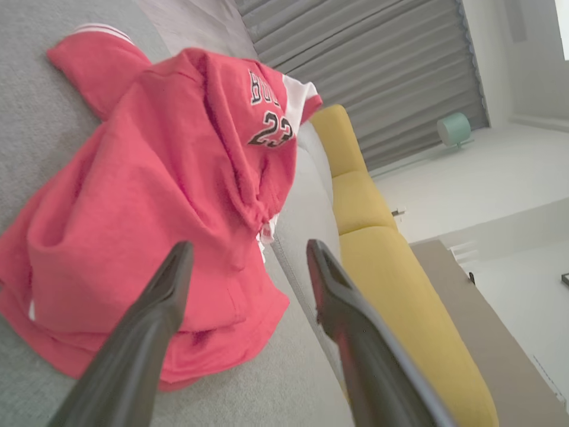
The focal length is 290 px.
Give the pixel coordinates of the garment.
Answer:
(153,196)

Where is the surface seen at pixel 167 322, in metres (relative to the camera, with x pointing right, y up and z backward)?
(-0.030, -0.028, -0.071)

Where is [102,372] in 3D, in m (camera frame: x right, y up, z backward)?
(-0.037, -0.032, -0.052)

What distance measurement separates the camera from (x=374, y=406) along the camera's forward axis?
0.203 feet

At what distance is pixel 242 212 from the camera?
0.564 feet

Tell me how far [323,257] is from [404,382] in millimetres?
45

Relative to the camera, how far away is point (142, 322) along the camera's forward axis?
0.212 feet

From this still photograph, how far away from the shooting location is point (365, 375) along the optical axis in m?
0.066

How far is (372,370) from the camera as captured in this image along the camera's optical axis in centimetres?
6.5

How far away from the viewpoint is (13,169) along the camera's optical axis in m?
0.122

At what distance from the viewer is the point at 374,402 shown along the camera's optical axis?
6.2cm

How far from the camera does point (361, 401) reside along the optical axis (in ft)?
0.216
